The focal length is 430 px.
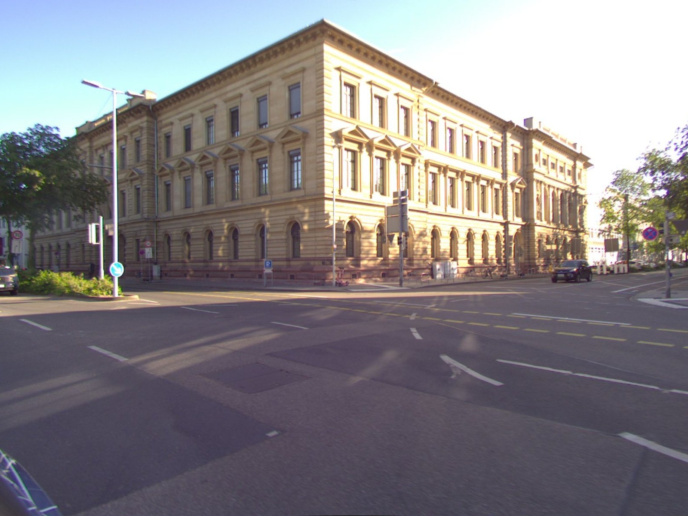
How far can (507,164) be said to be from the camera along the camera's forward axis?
4699cm

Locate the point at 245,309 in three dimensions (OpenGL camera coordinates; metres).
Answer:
(-3.12, -1.58, -13.66)

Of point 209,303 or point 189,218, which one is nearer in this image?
point 209,303

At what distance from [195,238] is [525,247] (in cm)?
3606

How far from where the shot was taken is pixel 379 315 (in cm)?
1191

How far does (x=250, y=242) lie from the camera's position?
32.6 meters

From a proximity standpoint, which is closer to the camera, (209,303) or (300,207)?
(209,303)

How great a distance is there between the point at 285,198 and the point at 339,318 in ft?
65.4

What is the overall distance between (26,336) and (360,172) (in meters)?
23.7

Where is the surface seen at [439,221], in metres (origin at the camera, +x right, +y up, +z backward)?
(8.40, 3.15, -37.61)

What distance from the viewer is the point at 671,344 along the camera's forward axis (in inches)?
281

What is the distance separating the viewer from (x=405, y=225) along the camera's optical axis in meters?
28.1

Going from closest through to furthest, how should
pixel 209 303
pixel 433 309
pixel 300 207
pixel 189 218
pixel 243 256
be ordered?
pixel 433 309
pixel 209 303
pixel 300 207
pixel 243 256
pixel 189 218

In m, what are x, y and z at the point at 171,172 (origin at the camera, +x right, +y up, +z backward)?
(-15.82, 7.69, -39.85)

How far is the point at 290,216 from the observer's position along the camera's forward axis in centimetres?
2947

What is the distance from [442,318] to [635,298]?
12.5 meters

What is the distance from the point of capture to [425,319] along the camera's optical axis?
10785mm

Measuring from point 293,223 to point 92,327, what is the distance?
20.5 metres

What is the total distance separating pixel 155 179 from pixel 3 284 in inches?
885

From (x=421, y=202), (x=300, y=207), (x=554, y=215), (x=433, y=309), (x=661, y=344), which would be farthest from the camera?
(x=554, y=215)

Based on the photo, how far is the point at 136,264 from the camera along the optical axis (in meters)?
42.4

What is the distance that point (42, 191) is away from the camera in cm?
2467

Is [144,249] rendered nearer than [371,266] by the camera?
No
